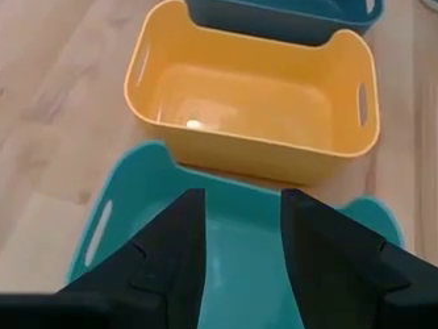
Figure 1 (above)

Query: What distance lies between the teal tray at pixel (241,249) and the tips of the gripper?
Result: Approx. 26.0 cm.
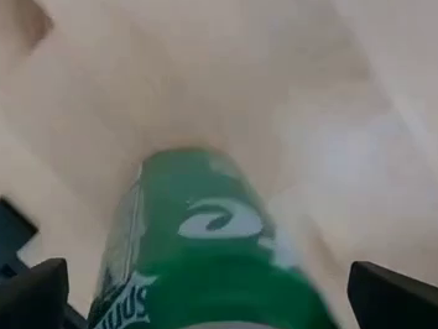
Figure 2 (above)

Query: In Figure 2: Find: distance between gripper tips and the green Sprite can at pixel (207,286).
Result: Approx. 2.7 cm.
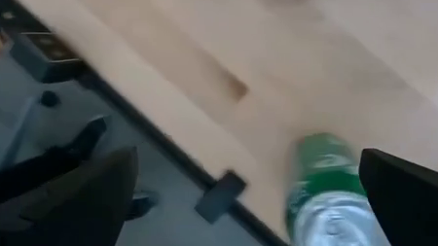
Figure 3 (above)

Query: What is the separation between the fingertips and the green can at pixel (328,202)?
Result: Approx. 8.9 cm.
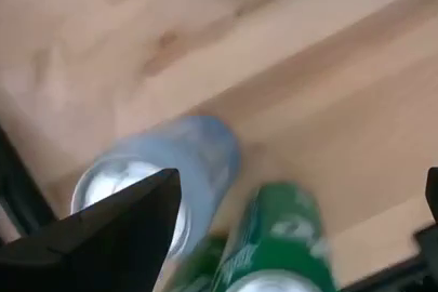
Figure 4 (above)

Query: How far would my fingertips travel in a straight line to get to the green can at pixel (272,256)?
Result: Approx. 7.1 cm.
